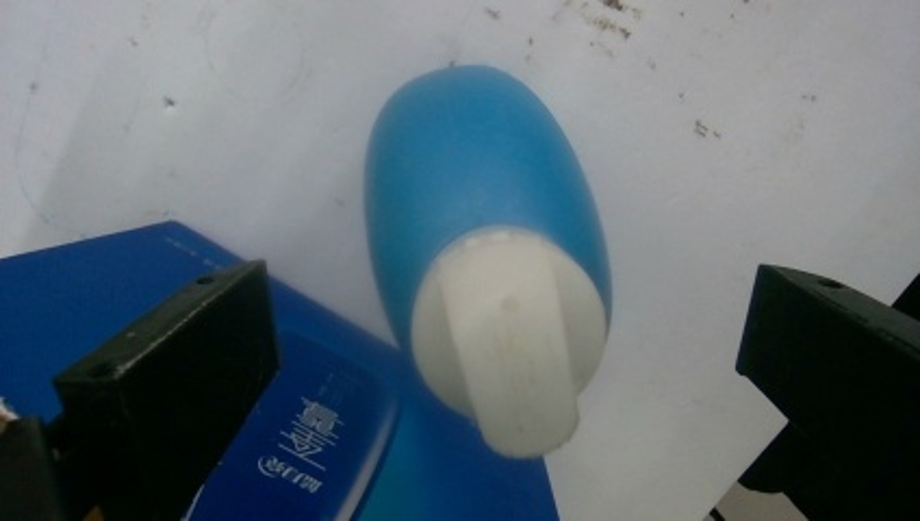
The bottle remains still. In the picture, must the white cap near column 508, row 322 travel down or up to get to it?
up
Is the white cap near column 508, row 322 wider than 10 mm in width?
yes
